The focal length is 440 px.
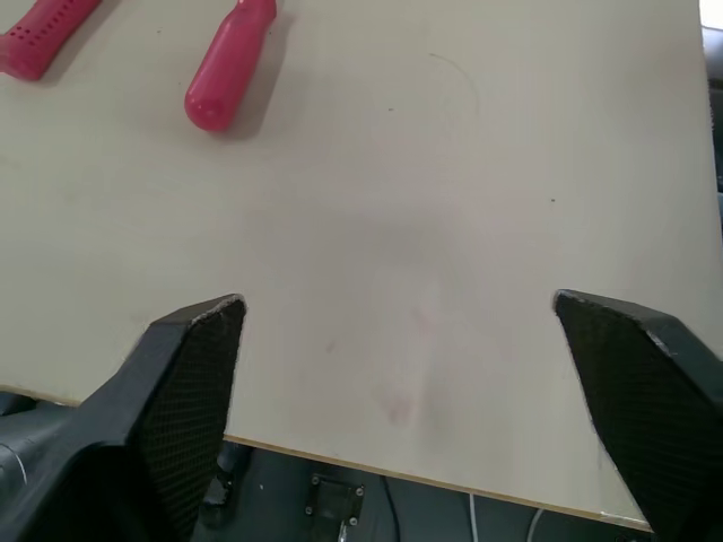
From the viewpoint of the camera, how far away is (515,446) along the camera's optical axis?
15.9cm

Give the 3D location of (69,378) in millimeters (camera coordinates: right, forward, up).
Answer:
(-112, 171, -42)

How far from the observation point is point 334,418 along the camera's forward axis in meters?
0.164

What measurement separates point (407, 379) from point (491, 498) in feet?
0.165

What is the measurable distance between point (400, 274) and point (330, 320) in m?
0.034

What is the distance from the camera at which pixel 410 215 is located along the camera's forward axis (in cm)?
19.1

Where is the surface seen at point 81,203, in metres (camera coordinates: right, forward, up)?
(-0.121, 0.194, 0.028)

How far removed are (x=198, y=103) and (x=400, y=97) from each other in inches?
3.63

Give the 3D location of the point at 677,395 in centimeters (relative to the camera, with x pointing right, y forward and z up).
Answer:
(4.6, 6.3, -1.8)

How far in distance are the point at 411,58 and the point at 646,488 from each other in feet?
0.681

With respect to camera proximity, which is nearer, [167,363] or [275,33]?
[167,363]

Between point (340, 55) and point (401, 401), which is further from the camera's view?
point (340, 55)

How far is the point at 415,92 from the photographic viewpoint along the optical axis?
0.705 ft

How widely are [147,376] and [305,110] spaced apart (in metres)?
0.172

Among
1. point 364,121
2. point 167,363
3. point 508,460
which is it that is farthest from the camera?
point 364,121

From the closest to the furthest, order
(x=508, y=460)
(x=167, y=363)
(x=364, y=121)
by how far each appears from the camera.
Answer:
(x=167, y=363) < (x=508, y=460) < (x=364, y=121)

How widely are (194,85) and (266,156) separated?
0.043 meters

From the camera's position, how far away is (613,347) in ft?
0.259

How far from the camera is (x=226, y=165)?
199mm

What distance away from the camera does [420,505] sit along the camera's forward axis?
15.7 centimetres

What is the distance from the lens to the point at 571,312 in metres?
0.093

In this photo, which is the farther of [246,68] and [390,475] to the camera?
[246,68]

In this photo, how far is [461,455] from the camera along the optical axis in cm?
16.0
